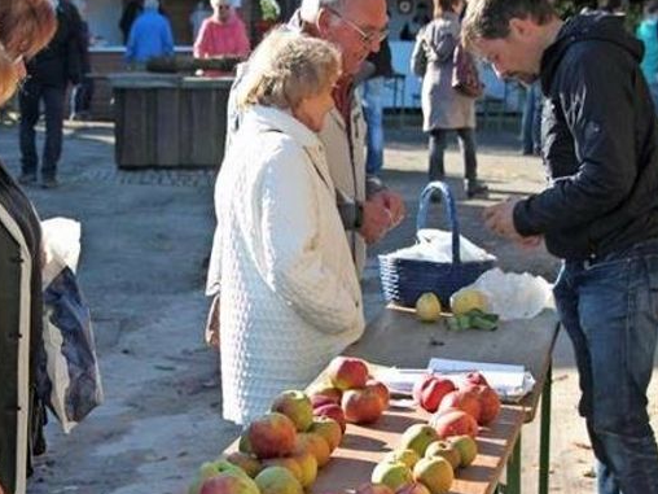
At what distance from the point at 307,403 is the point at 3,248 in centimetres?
86

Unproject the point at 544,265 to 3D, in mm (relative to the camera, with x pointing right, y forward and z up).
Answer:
(1609, 12246, -138)

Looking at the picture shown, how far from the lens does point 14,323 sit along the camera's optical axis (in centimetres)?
314

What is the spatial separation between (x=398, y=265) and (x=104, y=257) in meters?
7.47

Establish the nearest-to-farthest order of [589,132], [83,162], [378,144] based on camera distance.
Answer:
[589,132] < [378,144] < [83,162]

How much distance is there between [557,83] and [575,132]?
156mm

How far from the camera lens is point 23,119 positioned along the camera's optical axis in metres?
16.3

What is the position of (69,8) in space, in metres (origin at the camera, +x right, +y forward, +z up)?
(-2.62, 16.38, 2.41)

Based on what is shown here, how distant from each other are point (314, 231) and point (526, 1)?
3.14 feet

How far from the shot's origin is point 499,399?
4.09 meters

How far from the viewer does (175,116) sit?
59.5 feet

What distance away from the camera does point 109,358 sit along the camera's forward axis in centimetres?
929

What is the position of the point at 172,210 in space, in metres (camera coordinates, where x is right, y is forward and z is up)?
(-1.49, 15.46, 0.35)

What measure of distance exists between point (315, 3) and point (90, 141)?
17.3 metres

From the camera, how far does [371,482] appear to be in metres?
3.31

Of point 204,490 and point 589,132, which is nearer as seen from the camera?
point 204,490

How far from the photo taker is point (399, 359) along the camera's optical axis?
469 centimetres

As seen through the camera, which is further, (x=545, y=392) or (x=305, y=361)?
(x=545, y=392)

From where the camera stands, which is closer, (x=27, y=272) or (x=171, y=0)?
(x=27, y=272)

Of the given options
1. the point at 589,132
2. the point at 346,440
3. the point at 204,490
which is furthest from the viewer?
the point at 589,132

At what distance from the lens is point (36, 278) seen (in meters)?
3.25

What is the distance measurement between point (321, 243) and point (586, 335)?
0.96 m

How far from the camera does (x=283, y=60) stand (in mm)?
4576
